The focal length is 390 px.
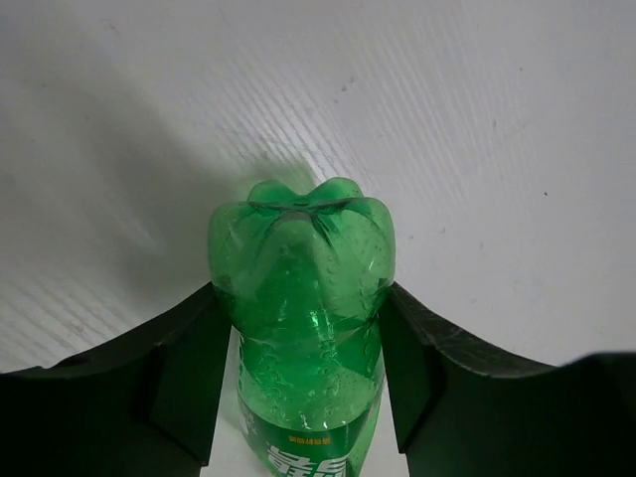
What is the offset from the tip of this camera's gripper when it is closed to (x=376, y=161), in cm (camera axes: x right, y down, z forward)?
(2.9, -5.1, 1.6)

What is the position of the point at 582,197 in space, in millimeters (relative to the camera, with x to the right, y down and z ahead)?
(159, -29, 234)

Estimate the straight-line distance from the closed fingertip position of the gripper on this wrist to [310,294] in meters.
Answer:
0.040

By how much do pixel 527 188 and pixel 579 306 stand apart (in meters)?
0.120

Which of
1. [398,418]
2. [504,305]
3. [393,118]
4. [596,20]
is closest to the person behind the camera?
[398,418]

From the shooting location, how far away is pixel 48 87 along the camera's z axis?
0.368 feet

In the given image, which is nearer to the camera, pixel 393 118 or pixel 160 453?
pixel 160 453

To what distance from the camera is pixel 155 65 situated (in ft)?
0.398

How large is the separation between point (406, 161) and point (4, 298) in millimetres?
158

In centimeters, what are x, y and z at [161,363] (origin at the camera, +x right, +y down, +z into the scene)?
(-3.4, 2.5, 8.2)

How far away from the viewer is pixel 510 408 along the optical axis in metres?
0.049

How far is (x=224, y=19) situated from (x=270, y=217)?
0.069 metres

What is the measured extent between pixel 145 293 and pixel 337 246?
0.256 ft

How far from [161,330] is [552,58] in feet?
0.695

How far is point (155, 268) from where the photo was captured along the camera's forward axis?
0.142 meters

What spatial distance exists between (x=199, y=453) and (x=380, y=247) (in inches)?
3.08

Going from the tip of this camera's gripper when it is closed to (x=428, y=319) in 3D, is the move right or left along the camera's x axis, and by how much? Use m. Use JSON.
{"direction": "right", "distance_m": 0.033}

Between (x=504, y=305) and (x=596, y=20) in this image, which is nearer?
(x=596, y=20)

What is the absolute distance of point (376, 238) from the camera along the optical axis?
0.121 meters

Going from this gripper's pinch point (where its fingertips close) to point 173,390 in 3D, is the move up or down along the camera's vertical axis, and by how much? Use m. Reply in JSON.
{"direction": "down", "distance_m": 0.017}

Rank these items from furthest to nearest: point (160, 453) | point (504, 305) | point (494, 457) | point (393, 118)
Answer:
point (504, 305), point (393, 118), point (160, 453), point (494, 457)

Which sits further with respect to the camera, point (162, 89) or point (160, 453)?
point (162, 89)

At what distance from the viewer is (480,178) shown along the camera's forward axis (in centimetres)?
19.4

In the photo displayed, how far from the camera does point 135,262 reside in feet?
0.453

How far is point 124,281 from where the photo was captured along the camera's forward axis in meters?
0.138

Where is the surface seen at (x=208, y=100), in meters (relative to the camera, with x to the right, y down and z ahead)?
(-0.038, -0.049, 0.131)

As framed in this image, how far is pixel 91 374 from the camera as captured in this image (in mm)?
61
